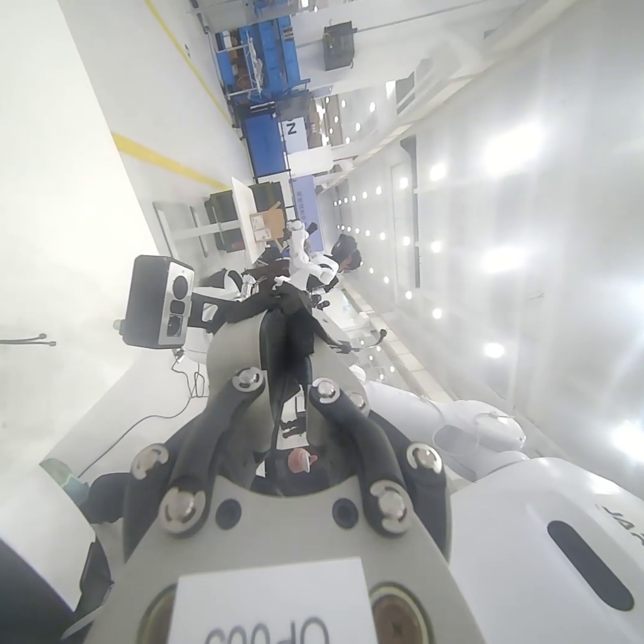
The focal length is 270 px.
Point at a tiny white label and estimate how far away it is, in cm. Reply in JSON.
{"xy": [318, 602], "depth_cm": 4.7}
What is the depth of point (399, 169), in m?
6.068
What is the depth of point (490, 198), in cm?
421.0
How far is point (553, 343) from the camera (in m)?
3.682
